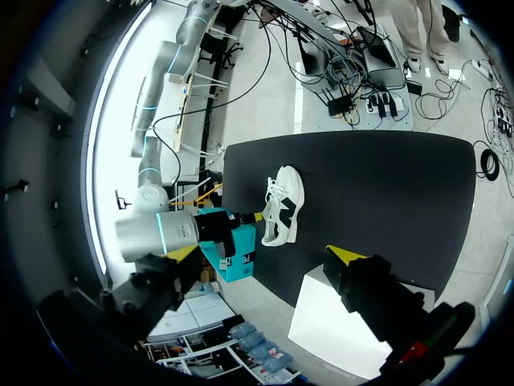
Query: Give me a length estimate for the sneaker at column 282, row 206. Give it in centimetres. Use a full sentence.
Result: The estimate for the length of the sneaker at column 282, row 206 is 28.3 cm.
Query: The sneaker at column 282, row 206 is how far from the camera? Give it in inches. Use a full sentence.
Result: Looking through the camera, the sneaker at column 282, row 206 is about 21.6 in away.
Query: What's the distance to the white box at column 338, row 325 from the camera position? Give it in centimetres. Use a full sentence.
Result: Relative to the camera, the white box at column 338, row 325 sits at a depth of 29.1 cm.
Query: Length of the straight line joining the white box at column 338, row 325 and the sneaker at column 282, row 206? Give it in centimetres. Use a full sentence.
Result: The actual distance between the white box at column 338, row 325 and the sneaker at column 282, row 206 is close to 40.8 cm.
